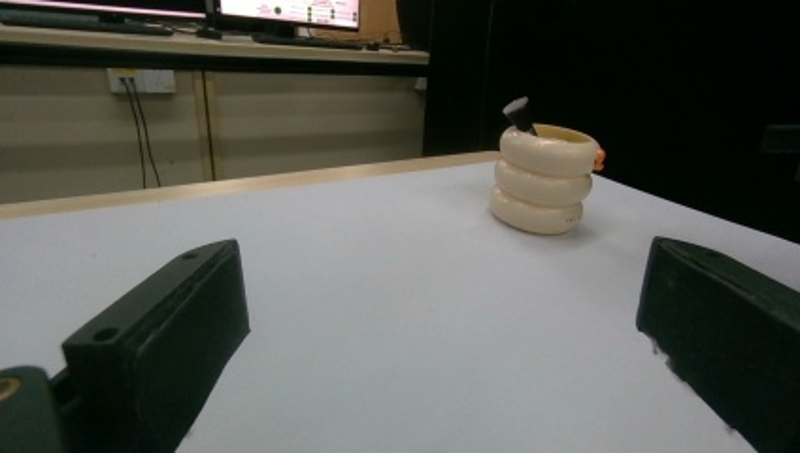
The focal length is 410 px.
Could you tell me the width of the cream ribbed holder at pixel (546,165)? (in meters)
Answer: 0.099 meters
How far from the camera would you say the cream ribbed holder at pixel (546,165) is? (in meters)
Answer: 0.397 meters
